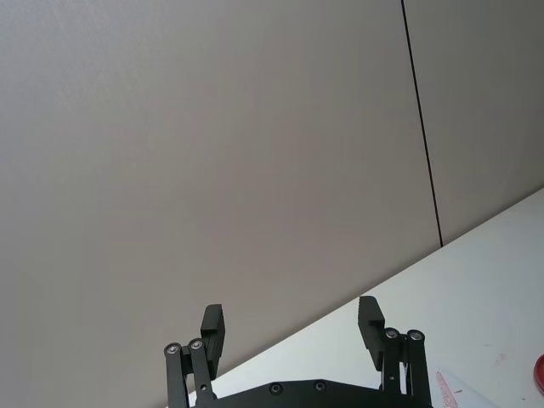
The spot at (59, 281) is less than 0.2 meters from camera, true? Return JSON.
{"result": false}
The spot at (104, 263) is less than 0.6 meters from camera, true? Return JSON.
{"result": true}
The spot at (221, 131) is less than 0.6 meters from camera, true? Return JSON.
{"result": true}
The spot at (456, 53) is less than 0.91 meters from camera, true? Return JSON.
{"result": true}
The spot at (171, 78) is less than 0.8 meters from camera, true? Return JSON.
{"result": true}
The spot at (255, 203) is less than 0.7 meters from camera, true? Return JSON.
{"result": true}
